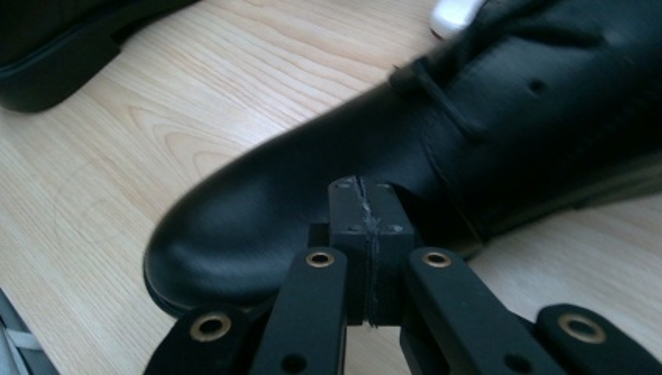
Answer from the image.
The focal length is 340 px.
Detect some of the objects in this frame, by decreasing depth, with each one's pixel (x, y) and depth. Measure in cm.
1. black leather boot: [49, 50], 23.8 cm
2. black leather boot: [537, 110], 10.8 cm

